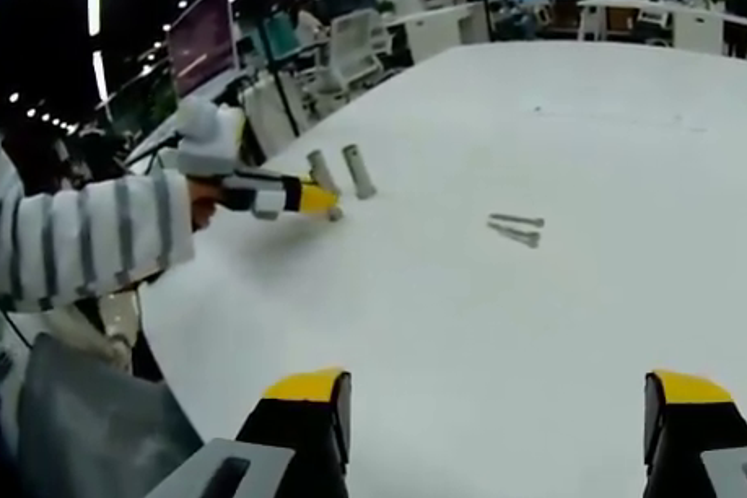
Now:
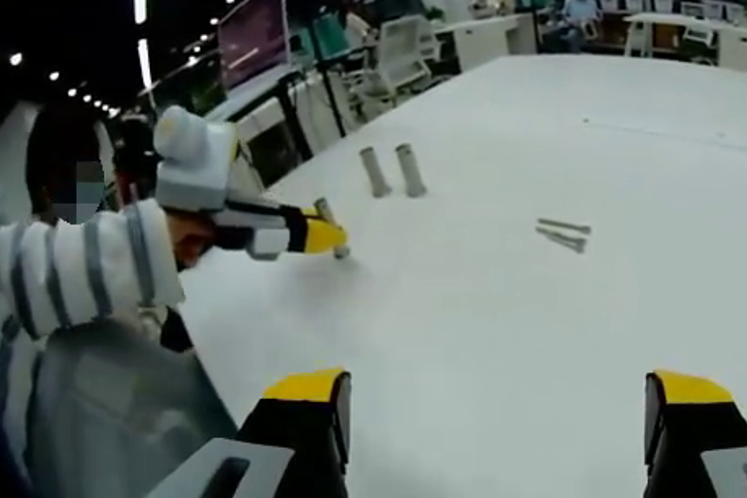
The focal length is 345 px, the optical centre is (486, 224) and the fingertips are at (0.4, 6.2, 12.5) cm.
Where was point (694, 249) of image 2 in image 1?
[654, 237]
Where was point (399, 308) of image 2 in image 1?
[356, 314]
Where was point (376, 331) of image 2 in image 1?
[337, 337]
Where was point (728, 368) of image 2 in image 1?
[702, 361]
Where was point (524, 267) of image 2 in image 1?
[478, 266]
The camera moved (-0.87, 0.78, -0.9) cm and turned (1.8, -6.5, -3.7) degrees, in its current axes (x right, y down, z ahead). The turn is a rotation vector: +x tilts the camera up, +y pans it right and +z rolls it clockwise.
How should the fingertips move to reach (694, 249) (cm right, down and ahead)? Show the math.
Match in image 1: (654, 237)
Lens distortion: too large to triangulate
Depth: about 26.6 cm
Right of the camera: about 18.3 cm
Down from the camera: about 2.3 cm
Offset = (right, down, depth) - fingertips = (18.3, 2.3, 26.6) - (0.4, 6.2, 12.5) = (17.9, -3.9, 14.1) cm
Would closing now pinch that exact spot? no
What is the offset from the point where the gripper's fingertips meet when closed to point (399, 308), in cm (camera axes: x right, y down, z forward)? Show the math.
Match in image 1: (356, 314)
Lens distortion: too large to triangulate
Depth: about 27.5 cm
Right of the camera: about -7.3 cm
Down from the camera: about 7.0 cm
Offset = (right, down, depth) - fingertips = (-7.3, 7.0, 27.5) - (0.4, 6.2, 12.5) = (-7.7, 0.8, 15.0) cm
Would closing now pinch that exact spot? no
